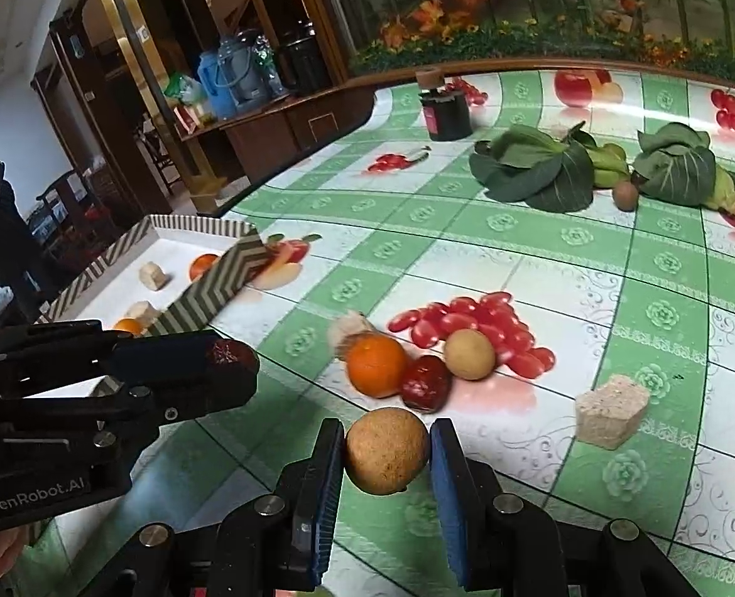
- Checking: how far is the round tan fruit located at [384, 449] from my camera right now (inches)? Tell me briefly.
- Around 4.1 inches.
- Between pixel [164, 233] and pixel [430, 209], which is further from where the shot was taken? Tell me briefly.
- Farther: pixel [164, 233]
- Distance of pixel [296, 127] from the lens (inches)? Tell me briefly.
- It's about 55.2 inches away.
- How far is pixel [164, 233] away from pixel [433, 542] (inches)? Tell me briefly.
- Roughly 17.4 inches in a straight line.
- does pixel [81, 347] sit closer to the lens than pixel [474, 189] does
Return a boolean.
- True
